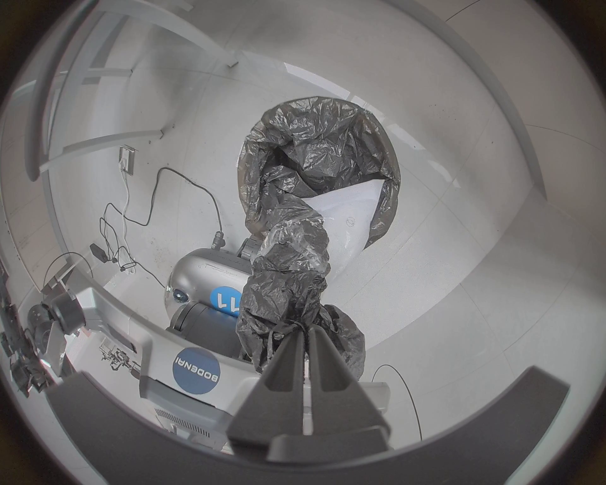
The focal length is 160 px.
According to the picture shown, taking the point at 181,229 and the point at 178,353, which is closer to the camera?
the point at 178,353

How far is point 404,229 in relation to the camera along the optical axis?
1.647 ft

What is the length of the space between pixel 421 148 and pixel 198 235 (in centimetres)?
81.5

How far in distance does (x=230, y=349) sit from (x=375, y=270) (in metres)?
0.547

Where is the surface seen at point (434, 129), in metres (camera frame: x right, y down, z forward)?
(0.372, -0.321, 0.329)

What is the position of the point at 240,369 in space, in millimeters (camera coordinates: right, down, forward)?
(-102, 205, 213)

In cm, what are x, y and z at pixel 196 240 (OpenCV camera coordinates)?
(-42.9, -0.9, 58.5)

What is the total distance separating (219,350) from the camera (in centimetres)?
25.4

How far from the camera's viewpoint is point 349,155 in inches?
8.08

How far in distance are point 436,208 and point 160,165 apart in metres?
0.967

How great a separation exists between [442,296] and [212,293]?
99.3 centimetres

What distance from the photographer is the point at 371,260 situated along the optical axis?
0.577 meters

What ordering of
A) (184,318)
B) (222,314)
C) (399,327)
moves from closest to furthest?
(184,318)
(222,314)
(399,327)

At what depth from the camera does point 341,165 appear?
0.206 metres

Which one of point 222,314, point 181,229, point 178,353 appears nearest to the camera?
point 178,353

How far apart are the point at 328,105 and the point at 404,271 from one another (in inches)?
25.23

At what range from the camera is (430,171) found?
0.395 meters

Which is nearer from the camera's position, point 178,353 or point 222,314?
point 178,353

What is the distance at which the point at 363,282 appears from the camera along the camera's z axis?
0.636 m

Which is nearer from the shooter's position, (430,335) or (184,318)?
(184,318)

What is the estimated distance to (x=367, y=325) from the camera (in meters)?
0.801

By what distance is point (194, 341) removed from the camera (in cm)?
24.5

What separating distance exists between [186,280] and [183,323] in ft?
0.384
